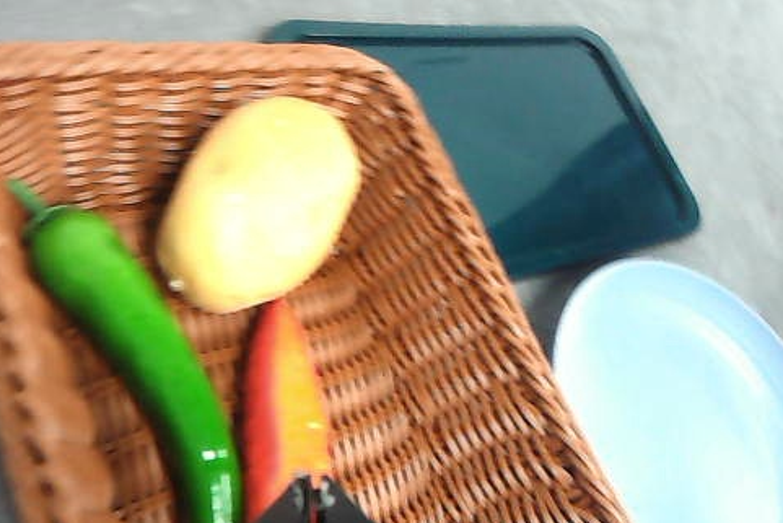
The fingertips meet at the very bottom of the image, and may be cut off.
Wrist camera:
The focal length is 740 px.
### How far ahead of the fingertips, along the gripper's axis, is the carrot at (287, 408)? No need to be exact. Use a full sentence.
In the gripper's forward direction, the gap from the tips to the carrot at (287, 408) measures 12 centimetres.

### How does the arm need to move the fingertips, in the gripper frame, to reach the potato at (259, 199)? No need to be exact. Use a full sentence.
The arm brings its fingertips to the potato at (259, 199) by translating the gripper 2 centimetres left, 3 centimetres up and 14 centimetres forward.

### With 80 centimetres more along my pointing direction, would I still be short of the dark green tray at (564, 140)?
No.

### Does the green chili pepper at (148, 365) lie left or right of the jaws? Use a full sentence.
The green chili pepper at (148, 365) lies to the gripper's left.

### Is the wicker basket at (463, 399) further left than the gripper is?
No.

### What is the remaining forward travel for the fingers to reach the green chili pepper at (148, 365)? No need to be exact. Use a full sentence.
The fingertips would draw even with the green chili pepper at (148, 365) after a forward move of 11 centimetres.

